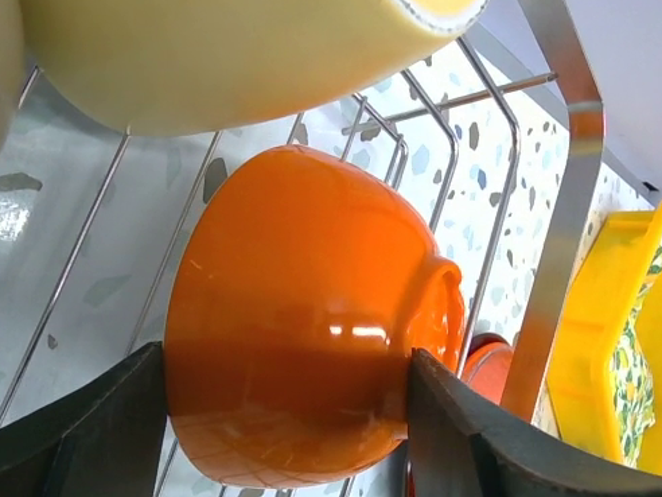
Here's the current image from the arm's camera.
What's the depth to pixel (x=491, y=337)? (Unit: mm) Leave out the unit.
367
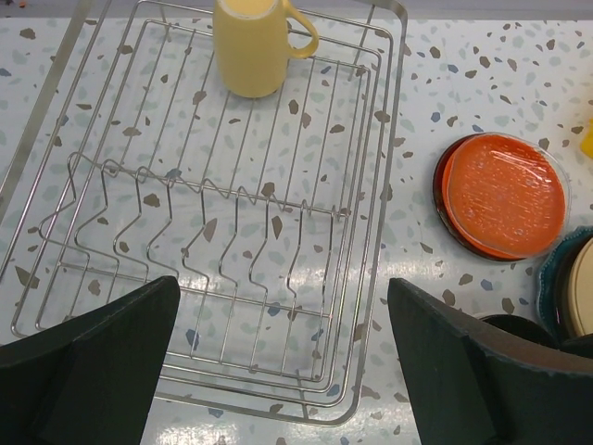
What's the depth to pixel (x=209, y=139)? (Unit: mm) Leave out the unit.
427
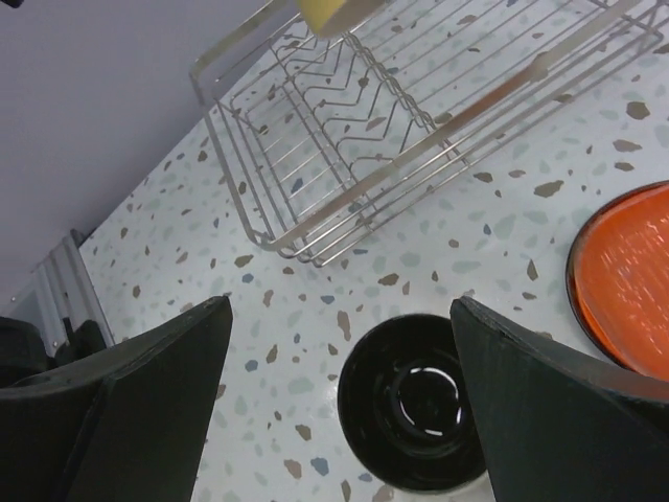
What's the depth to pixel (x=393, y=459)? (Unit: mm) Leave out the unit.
276
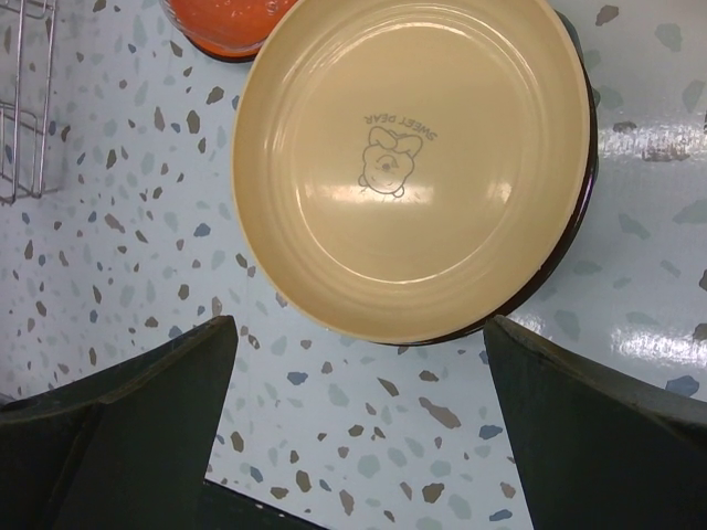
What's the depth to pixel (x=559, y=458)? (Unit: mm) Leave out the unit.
93
